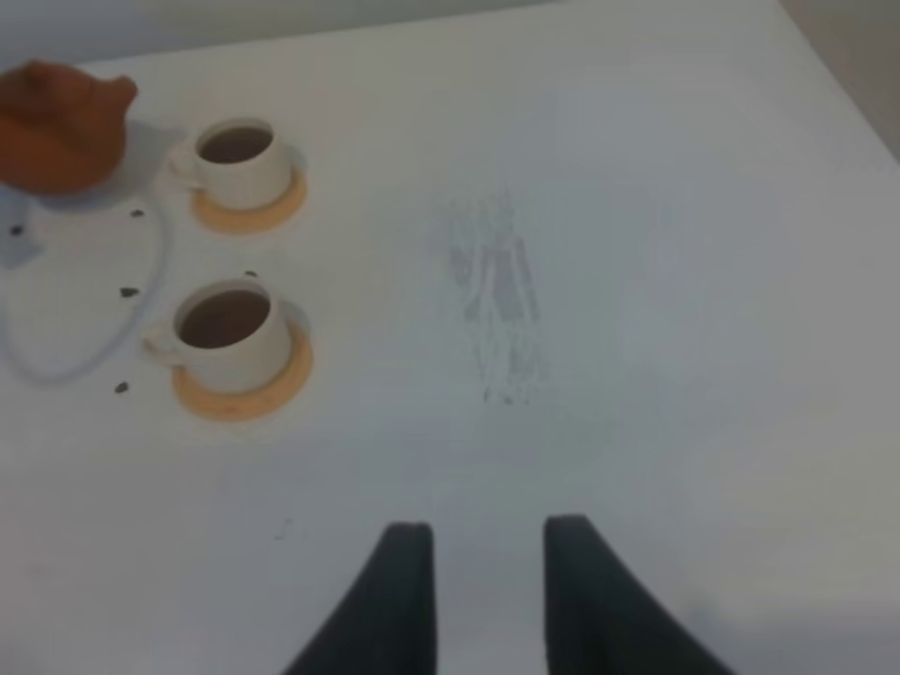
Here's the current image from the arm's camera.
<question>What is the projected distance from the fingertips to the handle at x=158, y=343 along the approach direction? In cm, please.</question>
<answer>Around 29.4cm</answer>
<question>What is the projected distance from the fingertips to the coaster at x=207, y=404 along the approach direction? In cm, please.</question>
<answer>Around 28.2cm</answer>
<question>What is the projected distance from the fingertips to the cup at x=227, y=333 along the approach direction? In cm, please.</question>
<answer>Around 29.4cm</answer>
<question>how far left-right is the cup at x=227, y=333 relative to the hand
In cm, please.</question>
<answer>Left 11.3cm</answer>
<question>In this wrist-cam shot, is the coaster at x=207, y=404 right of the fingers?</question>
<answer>No</answer>
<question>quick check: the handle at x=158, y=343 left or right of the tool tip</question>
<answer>Left</answer>
